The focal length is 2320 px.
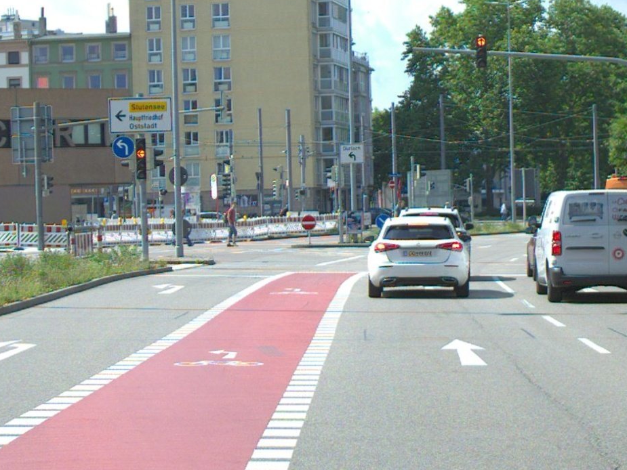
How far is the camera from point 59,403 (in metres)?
18.3

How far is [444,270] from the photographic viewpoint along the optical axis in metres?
40.7

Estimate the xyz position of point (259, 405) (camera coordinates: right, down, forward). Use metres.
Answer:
(-0.42, 1.34, 18.29)

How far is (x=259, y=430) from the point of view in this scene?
52.6 feet

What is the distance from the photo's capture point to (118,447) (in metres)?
14.9

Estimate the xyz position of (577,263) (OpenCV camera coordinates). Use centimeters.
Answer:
(435, 47, 3843)

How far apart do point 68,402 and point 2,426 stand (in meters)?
2.06

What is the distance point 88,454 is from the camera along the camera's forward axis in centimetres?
1436

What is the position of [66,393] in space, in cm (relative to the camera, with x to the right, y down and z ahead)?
(-205, 131, 1929)

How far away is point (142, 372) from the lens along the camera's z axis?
2203cm

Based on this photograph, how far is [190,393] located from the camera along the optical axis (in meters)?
19.4

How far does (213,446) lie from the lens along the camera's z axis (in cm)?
1490

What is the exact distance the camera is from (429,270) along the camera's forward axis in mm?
40728

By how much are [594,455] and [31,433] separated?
3892 mm

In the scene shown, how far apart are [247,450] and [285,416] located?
2509mm
